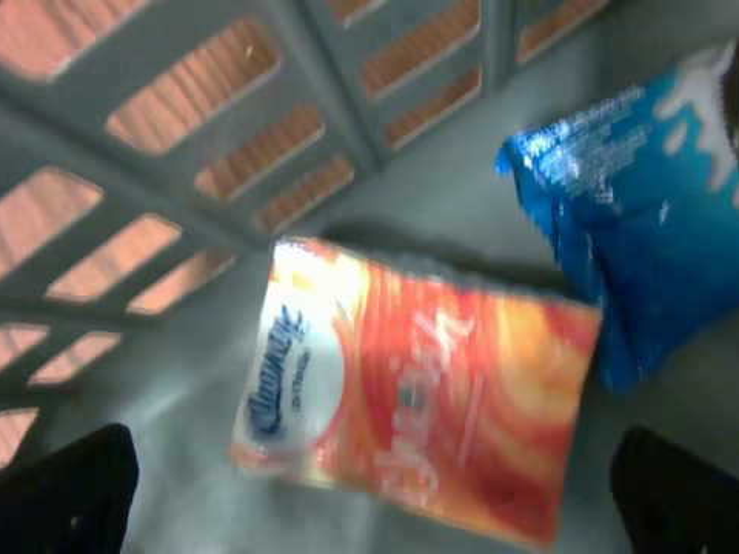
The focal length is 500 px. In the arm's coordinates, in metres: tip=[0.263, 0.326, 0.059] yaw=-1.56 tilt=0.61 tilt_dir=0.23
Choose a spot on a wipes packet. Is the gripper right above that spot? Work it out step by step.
Wipes packet: at (408, 402)
Where the gripper would land: (371, 446)
Gap right in the picture ≈ 0.008 m
Gap up in the picture ≈ 0.009 m
Picture right, in the arm's axes = (cos(yaw), sin(yaw)) = (cos(-1.56), sin(-1.56)) = (0.011, -1.000)
Picture up, in the arm's axes = (-sin(yaw), cos(yaw)) = (1.000, 0.011)
Move = gap right × picture right + gap up × picture up = 0.008 × (0.011, -1.000) + 0.009 × (1.000, 0.011) = (0.009, -0.008) m
Target = tip + move = (0.263, 0.326) + (0.009, -0.008) = (0.272, 0.318) m
Length of the move = √(0.009² + (-0.008)²) = 0.012 m
Lined up (within 0.02 m)? 0.012 < 0.02, so yes
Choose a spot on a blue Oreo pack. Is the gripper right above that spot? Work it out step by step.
Blue Oreo pack: at (690, 183)
Where the gripper would land: (371, 446)
Gap right in the picture ≈ 0.067 m
Gap up in the picture ≈ 0.054 m
Picture right, in the arm's axes = (cos(yaw), sin(yaw)) = (cos(-1.56), sin(-1.56)) = (0.011, -1.000)
Picture up, in the arm's axes = (-sin(yaw), cos(yaw)) = (1.000, 0.011)
Move = gap right × picture right + gap up × picture up = 0.067 × (0.011, -1.000) + 0.054 × (1.000, 0.011) = (0.055, -0.066) m
Target = tip + move = (0.263, 0.326) + (0.055, -0.066) = (0.318, 0.260) m
Length of the move = √(0.055² + (-0.066)²) = 0.086 m
Lined up (within 0.02 m)? 0.086 ≥ 0.02, so no
